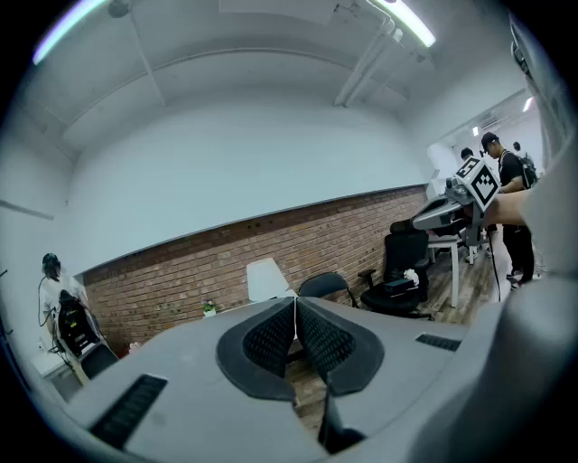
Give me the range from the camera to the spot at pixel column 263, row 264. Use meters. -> 0.653 m
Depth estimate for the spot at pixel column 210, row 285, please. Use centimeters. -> 97.5 cm
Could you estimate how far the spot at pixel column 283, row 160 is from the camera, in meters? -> 1.128 m
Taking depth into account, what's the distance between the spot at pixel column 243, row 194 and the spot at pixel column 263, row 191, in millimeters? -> 158 mm
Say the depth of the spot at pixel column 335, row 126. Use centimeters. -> 137.4 cm
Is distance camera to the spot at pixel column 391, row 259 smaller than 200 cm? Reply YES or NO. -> YES
